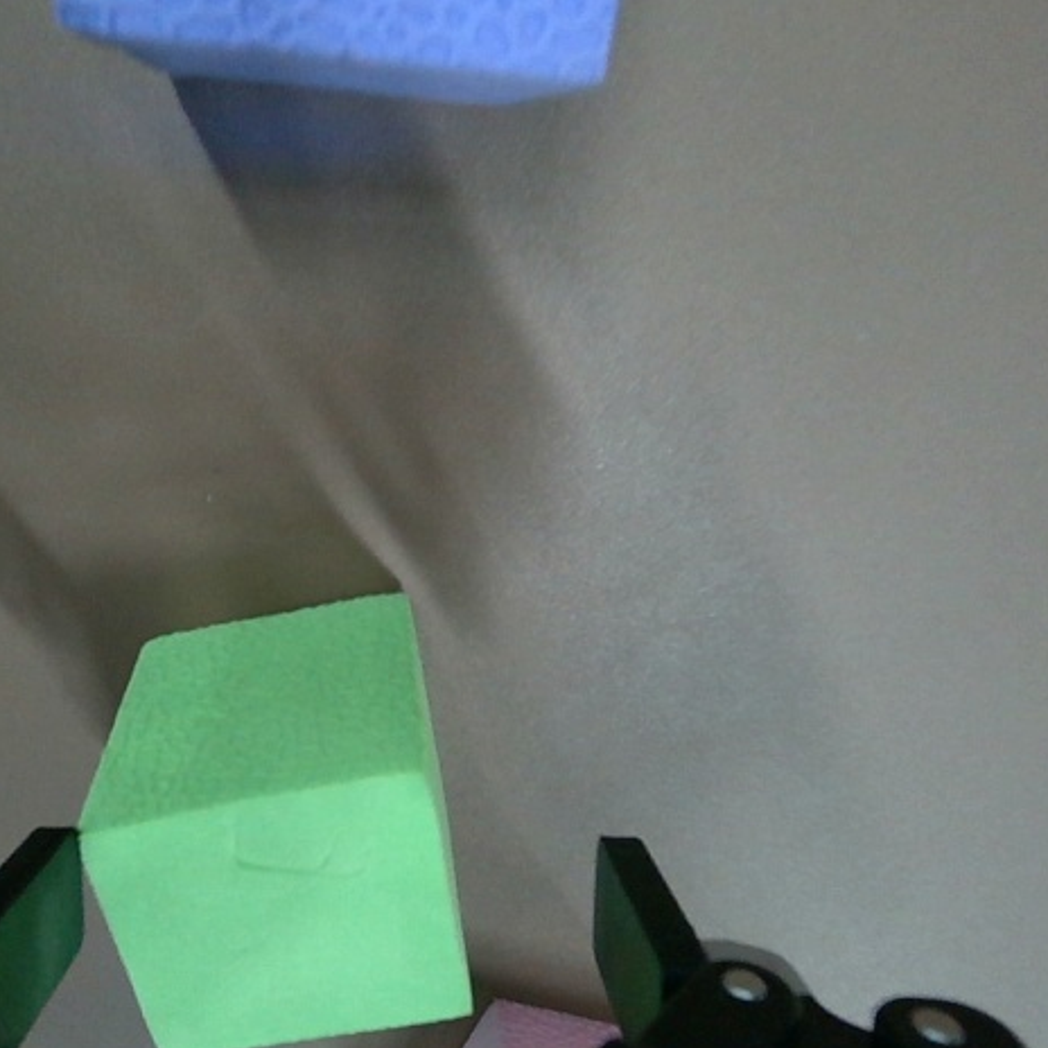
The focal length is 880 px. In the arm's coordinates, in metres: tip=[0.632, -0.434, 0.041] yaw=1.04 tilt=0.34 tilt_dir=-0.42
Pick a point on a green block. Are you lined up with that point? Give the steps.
Green block: pixel (281, 843)
Spot straight below the gripper: (340, 878)
Offset right in the picture ≈ -0.009 m
Offset up in the picture ≈ 0.021 m
Picture right, in the arm's axes = (cos(yaw), sin(yaw)) = (cos(1.04), sin(1.04)) = (0.506, 0.862)
Picture up, in the arm's axes = (-sin(yaw), cos(yaw)) = (-0.862, 0.506)
Move = offset right × picture right + offset up × picture up = -0.009 × (0.506, 0.862) + 0.021 × (-0.862, 0.506) = (-0.023, 0.003) m
New position = tip + move = (0.632, -0.434) + (-0.023, 0.003) = (0.609, -0.431) m
Length of the move = √((-0.023)² + 0.003²) = 0.023 m
Lined up (within 0.02 m)? 0.023 ≥ 0.02, so no
